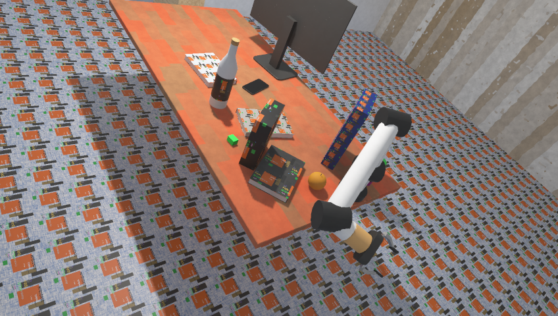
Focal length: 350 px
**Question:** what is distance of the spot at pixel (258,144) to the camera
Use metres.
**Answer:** 1.2

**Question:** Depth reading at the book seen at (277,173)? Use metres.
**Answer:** 1.3

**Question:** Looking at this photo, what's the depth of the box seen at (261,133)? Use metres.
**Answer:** 1.2

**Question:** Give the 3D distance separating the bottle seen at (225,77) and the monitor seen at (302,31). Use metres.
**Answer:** 0.6

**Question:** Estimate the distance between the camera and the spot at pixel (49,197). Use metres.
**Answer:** 1.7

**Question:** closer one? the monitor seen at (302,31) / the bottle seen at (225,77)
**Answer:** bottle

